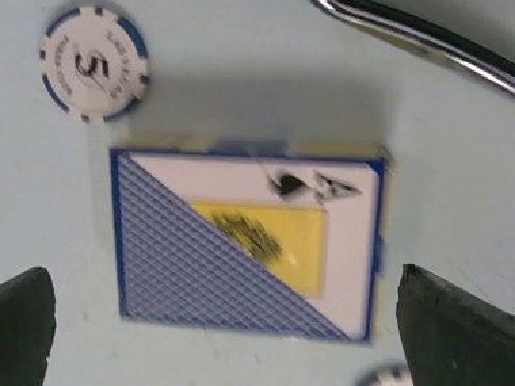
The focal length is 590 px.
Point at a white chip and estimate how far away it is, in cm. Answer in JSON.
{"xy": [92, 53], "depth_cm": 20.2}
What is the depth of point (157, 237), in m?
0.20
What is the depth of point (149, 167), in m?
0.19
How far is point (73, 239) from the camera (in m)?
0.23
